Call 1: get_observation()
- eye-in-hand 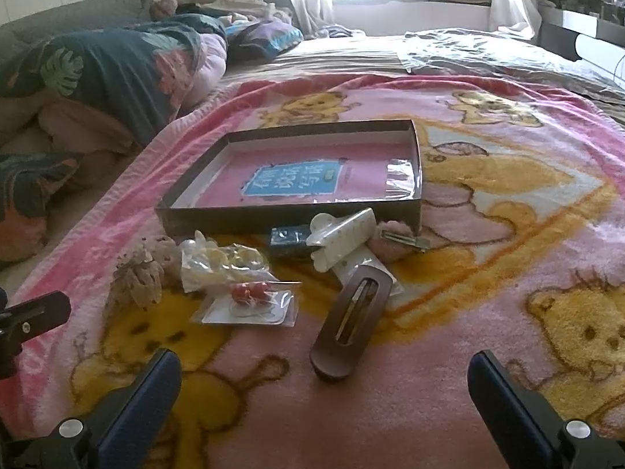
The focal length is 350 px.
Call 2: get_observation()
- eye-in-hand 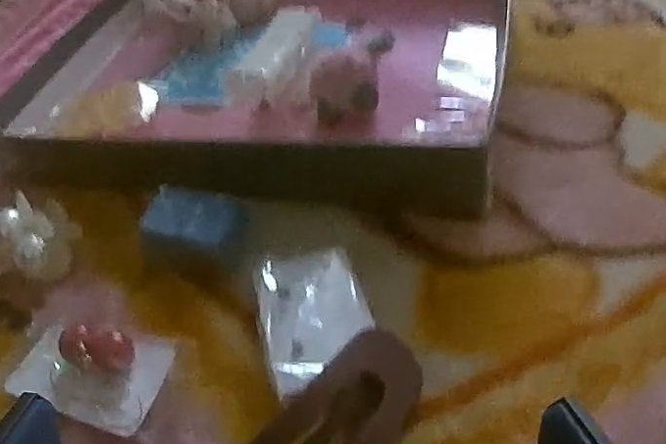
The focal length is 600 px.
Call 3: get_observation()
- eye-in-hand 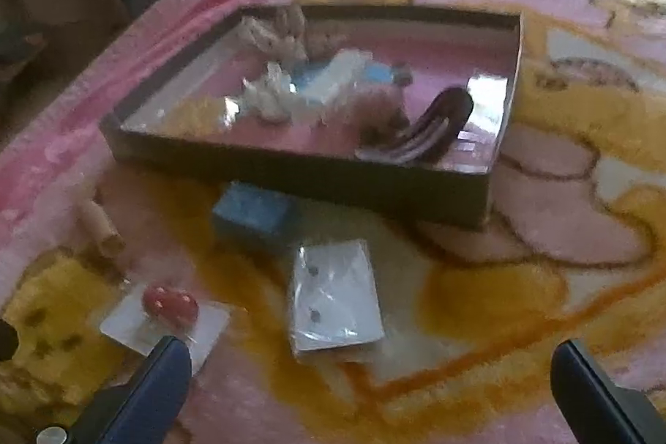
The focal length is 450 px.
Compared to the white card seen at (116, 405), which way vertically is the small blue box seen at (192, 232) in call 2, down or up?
up
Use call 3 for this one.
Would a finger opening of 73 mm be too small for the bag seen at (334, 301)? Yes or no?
no
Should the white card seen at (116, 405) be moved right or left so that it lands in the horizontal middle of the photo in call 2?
right
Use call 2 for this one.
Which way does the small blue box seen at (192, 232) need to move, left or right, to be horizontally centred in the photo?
right
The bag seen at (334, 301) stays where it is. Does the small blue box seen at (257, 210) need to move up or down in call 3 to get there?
down
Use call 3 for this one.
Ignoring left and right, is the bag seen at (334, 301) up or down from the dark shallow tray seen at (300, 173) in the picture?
down
